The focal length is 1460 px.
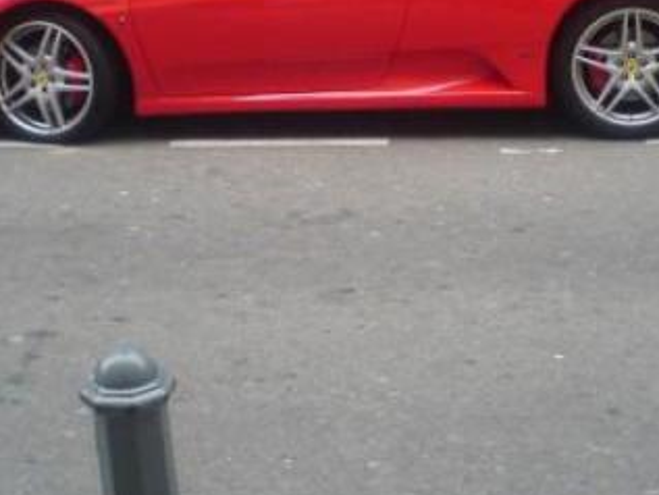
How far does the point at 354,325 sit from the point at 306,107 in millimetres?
2814

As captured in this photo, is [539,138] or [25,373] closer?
[25,373]

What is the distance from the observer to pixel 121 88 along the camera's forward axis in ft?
25.3

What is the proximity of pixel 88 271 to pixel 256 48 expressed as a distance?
2213 mm

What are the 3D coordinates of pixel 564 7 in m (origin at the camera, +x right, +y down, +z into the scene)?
(1.18, -1.20, 7.23)

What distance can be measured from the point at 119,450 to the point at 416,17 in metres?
5.26

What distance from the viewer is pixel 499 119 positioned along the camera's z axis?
26.0 ft

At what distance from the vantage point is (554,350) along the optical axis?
183 inches

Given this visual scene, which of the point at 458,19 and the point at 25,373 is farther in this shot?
the point at 458,19

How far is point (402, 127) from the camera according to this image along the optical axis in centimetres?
782

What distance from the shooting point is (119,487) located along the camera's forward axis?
7.69 ft

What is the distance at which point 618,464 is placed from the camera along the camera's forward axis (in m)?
3.88

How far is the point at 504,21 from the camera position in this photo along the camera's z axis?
726 cm

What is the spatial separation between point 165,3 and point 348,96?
3.45ft

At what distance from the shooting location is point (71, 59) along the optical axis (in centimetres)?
762

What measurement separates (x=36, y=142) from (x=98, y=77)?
51 centimetres

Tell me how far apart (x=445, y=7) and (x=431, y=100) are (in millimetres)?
497

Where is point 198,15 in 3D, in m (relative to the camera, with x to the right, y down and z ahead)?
(-0.67, -1.18, 7.37)

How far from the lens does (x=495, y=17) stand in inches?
286

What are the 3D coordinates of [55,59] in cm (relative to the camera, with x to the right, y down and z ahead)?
(-143, -98, 760)
